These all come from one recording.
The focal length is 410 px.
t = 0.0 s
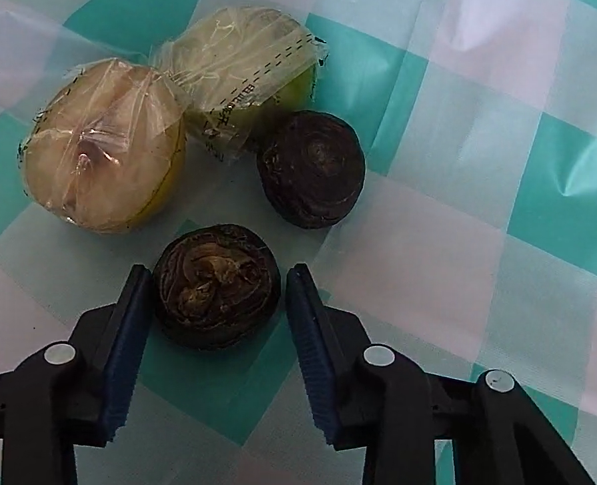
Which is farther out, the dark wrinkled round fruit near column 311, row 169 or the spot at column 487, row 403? The dark wrinkled round fruit near column 311, row 169
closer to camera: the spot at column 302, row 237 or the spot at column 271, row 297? The spot at column 271, row 297
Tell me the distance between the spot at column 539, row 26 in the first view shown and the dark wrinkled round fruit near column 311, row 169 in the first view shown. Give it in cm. About 12.5 centimetres
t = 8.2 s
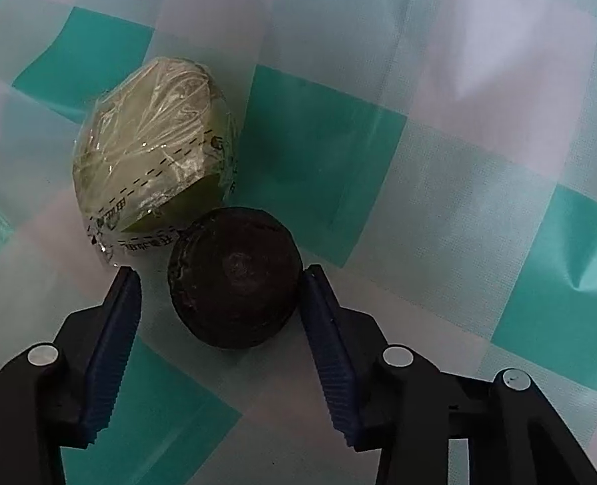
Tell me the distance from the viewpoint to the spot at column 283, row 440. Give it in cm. About 11.1 centimetres
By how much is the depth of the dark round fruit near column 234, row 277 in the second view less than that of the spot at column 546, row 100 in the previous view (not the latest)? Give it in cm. 3.9 centimetres
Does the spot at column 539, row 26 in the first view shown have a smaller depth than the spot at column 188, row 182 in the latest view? No
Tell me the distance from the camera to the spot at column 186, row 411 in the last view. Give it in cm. About 11.3 centimetres
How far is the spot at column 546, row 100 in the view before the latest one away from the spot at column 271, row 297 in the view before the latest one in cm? About 14.3 centimetres
